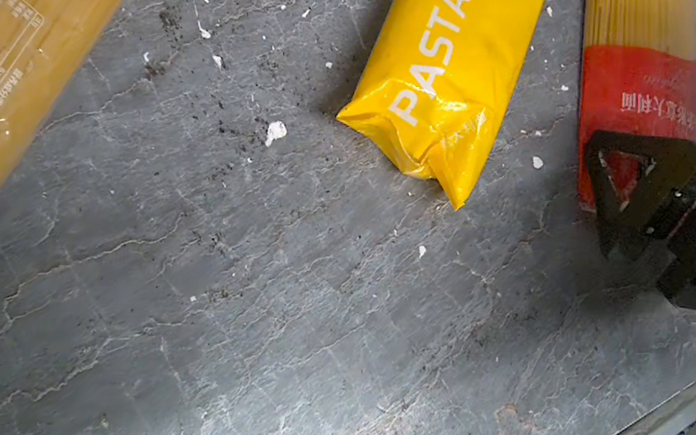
1. Give the depth of the spot at (642,31) relative to the camera. (in m) Format: JSON
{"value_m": 0.347}
2. please estimate depth for the spot at (625,369)
(in m) Format: JSON
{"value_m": 0.327}
3. The spot at (122,180) — depth, in m? Format: JSON
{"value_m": 0.219}
4. I wonder if the spot at (357,304) is further away from the camera than the spot at (109,313). Format: JSON
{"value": true}
5. Q: distance between the spot at (642,31) and the spot at (625,369), in m? Format: JSON
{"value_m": 0.192}
6. How far is the spot at (266,24) from me, looking through this camera, in m? Format: JSON
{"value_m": 0.260}
